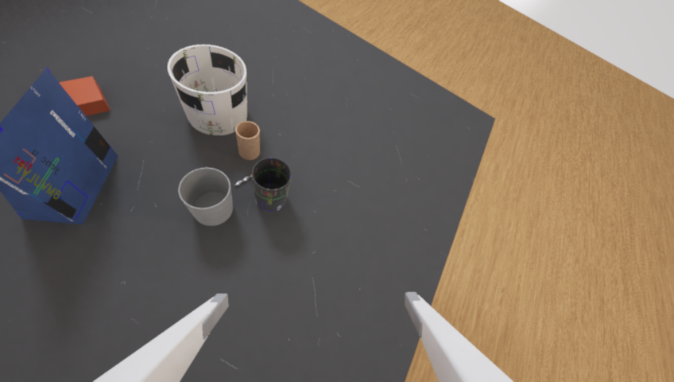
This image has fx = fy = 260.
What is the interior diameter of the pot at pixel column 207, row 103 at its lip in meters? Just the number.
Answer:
0.101
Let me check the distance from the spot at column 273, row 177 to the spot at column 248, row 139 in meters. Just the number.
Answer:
0.068
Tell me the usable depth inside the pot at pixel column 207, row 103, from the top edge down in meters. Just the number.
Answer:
0.091
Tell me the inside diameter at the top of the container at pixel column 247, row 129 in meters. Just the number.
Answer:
0.031
